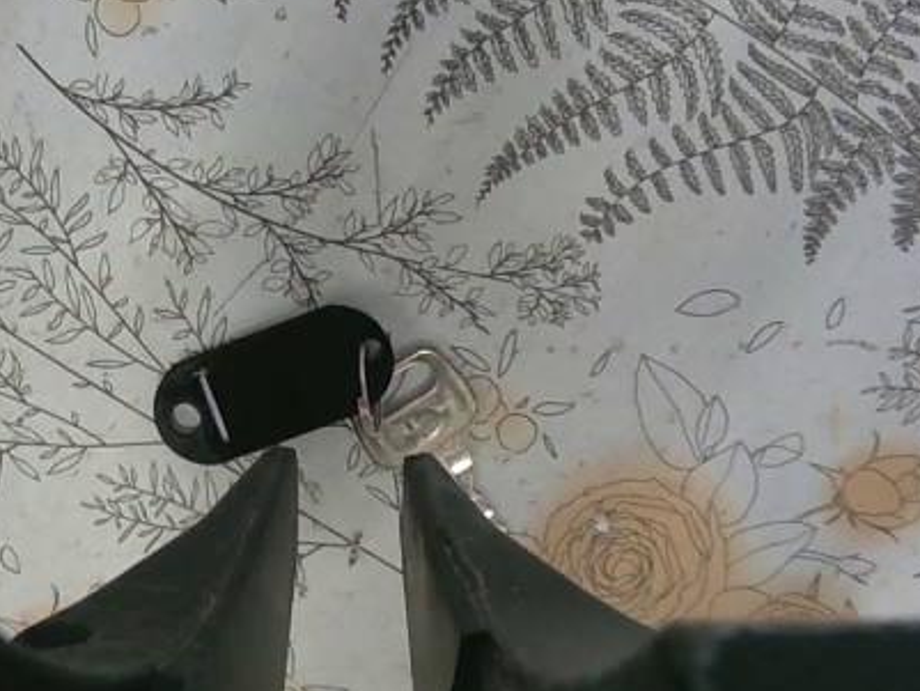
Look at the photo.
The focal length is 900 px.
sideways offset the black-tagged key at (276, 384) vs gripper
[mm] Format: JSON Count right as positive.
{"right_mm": -14}
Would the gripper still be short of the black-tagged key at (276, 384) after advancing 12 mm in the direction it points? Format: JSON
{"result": true}
